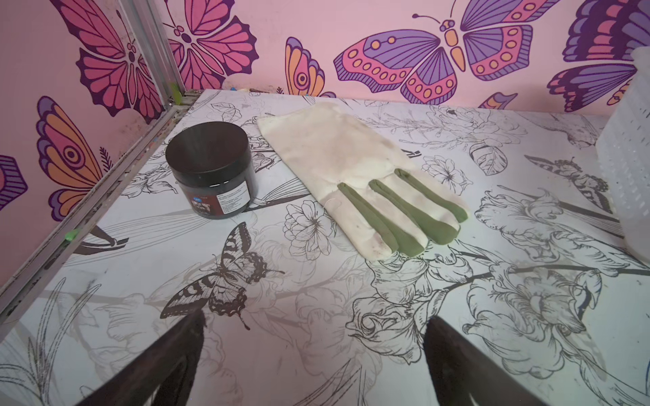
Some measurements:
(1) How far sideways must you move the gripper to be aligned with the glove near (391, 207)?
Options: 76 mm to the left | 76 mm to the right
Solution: 76 mm to the right
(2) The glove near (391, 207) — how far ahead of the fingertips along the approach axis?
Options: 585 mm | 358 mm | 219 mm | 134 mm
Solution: 134 mm
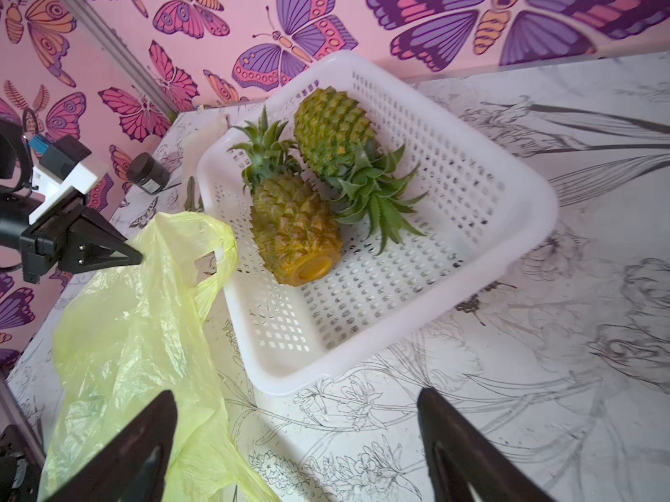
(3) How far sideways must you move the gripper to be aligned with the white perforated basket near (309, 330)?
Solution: 14 mm to the right
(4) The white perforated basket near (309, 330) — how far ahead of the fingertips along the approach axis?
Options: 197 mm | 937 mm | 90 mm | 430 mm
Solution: 197 mm
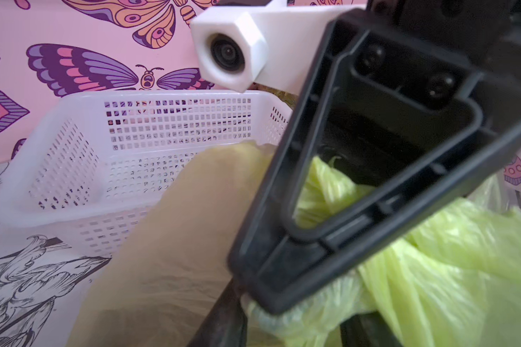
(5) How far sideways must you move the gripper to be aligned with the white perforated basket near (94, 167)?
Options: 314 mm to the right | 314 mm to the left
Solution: 314 mm to the left
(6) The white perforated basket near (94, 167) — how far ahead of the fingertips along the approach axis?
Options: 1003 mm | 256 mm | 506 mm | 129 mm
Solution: 256 mm
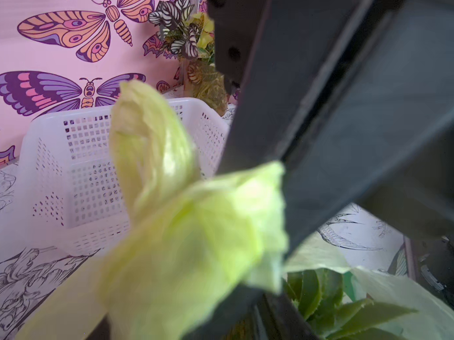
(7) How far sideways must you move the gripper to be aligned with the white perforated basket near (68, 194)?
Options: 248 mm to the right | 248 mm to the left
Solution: 248 mm to the left
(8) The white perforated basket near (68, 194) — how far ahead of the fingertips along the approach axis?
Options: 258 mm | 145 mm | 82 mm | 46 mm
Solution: 258 mm
